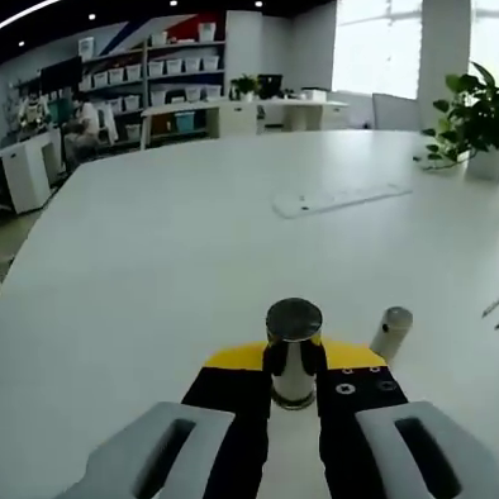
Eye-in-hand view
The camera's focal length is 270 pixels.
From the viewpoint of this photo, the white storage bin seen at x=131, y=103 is 382 cm away.
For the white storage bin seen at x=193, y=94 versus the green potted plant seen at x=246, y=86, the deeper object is the white storage bin.
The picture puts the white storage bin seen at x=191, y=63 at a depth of 397 cm.
